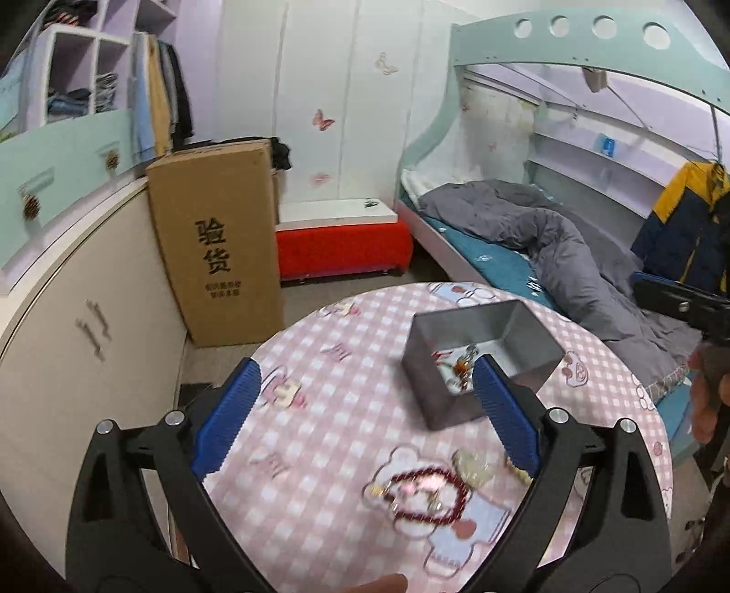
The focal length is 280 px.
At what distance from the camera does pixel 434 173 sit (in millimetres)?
1725

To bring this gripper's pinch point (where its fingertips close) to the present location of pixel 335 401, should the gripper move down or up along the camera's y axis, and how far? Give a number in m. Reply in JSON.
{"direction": "down", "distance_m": 0.079}

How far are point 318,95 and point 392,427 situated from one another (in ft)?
5.220

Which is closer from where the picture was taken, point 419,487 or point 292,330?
point 419,487

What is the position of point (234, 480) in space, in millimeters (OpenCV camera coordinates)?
(-109, 162, 169)

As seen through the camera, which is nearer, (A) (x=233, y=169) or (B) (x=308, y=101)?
(A) (x=233, y=169)

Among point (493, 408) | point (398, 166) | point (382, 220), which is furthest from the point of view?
point (398, 166)

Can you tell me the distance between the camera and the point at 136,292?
0.650 meters

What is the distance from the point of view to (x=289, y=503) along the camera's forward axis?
16.2 cm

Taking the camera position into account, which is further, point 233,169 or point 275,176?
point 275,176

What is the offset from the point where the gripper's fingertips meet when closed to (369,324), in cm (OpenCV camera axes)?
(0.3, 1.7, 21.2)

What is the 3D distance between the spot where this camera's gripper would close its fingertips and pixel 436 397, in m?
0.119

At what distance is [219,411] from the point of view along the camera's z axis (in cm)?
7.0

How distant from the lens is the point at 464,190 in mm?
1516

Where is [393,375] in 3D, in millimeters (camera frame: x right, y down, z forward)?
(26, 97, 281)

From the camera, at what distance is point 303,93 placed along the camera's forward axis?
4.121ft

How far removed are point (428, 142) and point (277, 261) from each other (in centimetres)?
122.8

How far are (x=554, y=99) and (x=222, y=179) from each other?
7.485ft

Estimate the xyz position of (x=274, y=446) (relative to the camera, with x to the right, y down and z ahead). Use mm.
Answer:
(-80, 141, 203)

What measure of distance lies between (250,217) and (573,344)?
0.957 meters

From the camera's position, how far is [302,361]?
11.29 inches

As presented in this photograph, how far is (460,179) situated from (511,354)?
1772mm

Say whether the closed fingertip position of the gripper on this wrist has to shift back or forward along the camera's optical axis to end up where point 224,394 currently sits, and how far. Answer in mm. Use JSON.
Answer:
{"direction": "back", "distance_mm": 53}

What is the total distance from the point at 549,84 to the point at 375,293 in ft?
5.954

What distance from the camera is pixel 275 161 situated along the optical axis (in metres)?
1.215

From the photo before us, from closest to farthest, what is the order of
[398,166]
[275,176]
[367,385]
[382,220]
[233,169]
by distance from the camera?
[367,385] < [233,169] < [275,176] < [382,220] < [398,166]

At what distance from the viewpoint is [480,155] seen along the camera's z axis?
176.2 centimetres
